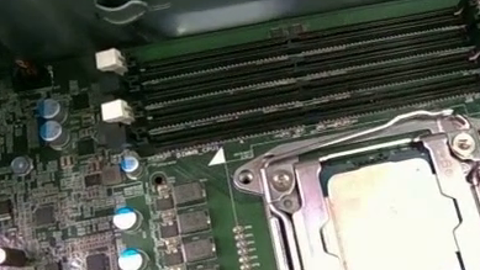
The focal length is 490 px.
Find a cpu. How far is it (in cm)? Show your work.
Pixel: (393, 222)
Endpoints: (337, 237), (457, 210)
Size in pixels = sqrt((457 - 337)^2 + (237 - 210)^2) = 123 px
Actual size ≈ 4.4 cm
Distance from the camera = focal length * actual size / size in pixels = 490 * 4.4 / 123 = 17.5 cm
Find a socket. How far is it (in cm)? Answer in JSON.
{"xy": [281, 234], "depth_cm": 17.5}
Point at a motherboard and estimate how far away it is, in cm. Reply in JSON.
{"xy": [59, 269], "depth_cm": 17.3}
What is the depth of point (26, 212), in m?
0.179
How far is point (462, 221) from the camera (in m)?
0.174
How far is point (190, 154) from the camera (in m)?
0.186
